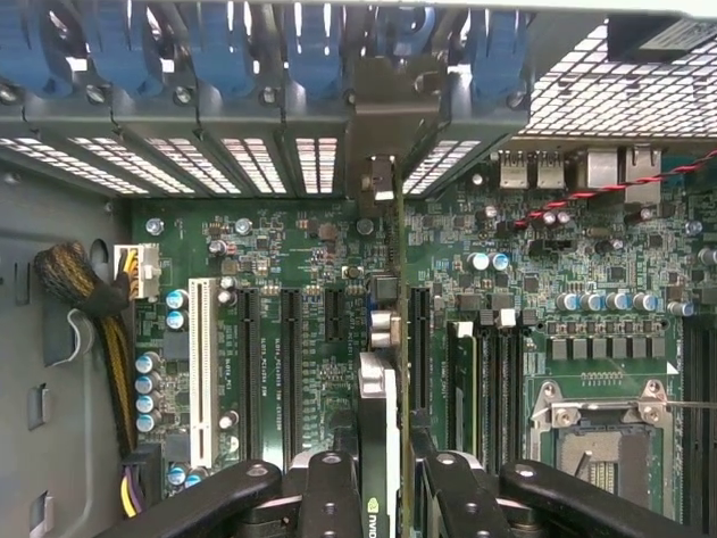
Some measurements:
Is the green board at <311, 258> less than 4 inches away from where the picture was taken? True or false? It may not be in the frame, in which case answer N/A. false
